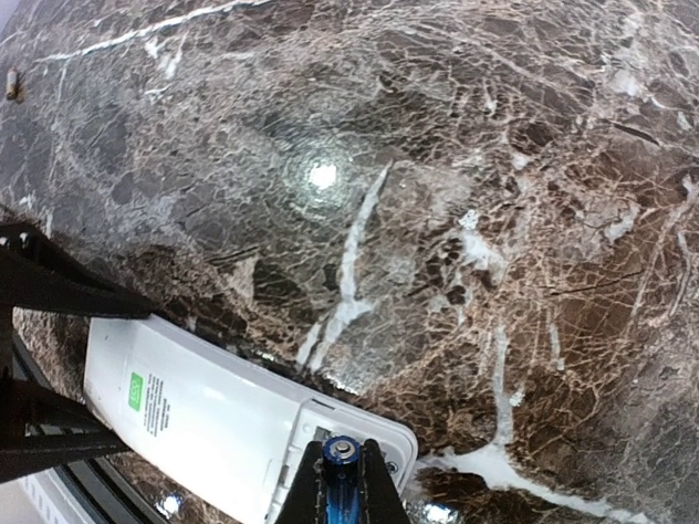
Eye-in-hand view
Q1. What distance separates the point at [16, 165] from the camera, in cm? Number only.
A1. 20.9

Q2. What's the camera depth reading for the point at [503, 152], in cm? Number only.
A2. 10.7

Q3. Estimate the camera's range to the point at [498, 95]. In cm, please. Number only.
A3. 10.9

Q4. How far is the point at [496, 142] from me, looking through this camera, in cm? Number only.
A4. 10.8

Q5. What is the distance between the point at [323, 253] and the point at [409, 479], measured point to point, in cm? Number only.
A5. 7.9

